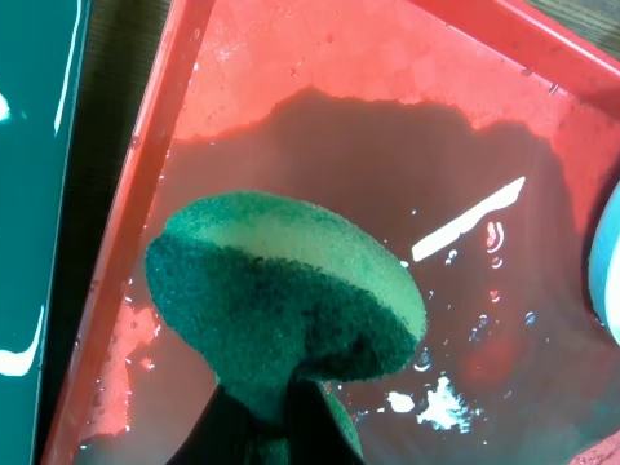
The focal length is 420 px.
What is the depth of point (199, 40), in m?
0.152
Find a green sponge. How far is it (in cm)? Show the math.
Location: (288, 297)
Edges: (208, 362), (358, 229)
Size in pixels = sqrt((358 - 208)^2 + (362 - 229)^2) = 200 px
True size ≈ 4.0 cm
Distance from the camera = focal length * true size / size in pixels = 420 * 4.0 / 200 = 8.4 cm
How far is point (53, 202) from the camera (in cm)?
15.8
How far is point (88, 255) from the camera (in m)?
0.166
